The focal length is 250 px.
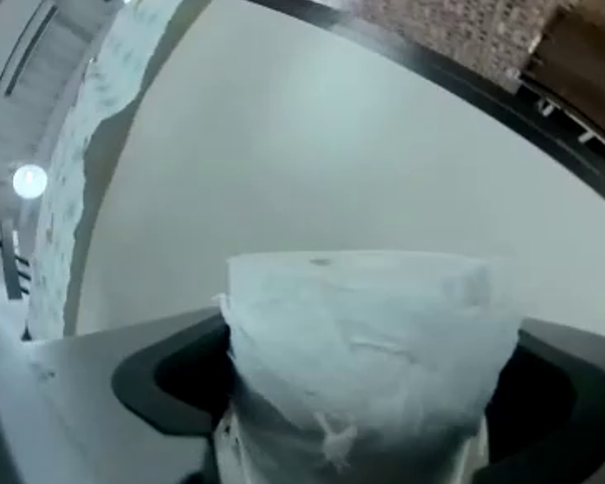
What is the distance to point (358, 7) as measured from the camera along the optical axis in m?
1.94

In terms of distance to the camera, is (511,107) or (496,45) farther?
(496,45)

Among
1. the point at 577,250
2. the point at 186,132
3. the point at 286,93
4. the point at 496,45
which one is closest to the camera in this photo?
the point at 577,250

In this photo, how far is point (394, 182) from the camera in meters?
0.16

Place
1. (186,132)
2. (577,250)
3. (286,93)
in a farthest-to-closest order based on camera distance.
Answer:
(186,132) > (286,93) > (577,250)

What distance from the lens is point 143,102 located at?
0.31 meters

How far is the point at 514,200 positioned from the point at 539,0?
75.63 inches

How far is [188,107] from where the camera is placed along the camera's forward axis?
259 mm

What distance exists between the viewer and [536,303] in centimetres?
12.2

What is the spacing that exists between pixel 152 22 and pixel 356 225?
17.01 inches

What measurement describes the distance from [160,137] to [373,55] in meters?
0.27

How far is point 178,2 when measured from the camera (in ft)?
0.79

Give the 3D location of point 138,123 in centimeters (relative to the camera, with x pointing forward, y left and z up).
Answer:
(31.5, 24.1, 15.3)

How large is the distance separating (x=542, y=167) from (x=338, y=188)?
0.475 ft

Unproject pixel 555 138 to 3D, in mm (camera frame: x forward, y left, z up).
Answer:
(103, -165, 60)

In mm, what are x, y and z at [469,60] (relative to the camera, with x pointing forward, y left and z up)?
(1602, -1526, 1669)

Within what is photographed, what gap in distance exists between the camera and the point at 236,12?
22.6 cm

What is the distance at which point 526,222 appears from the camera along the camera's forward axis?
0.12 metres

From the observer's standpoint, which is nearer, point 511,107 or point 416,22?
point 511,107

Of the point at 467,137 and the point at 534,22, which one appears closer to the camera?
the point at 467,137

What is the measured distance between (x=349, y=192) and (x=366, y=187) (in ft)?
0.04

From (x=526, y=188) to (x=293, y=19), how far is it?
257 millimetres

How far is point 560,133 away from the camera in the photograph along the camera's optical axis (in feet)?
0.33
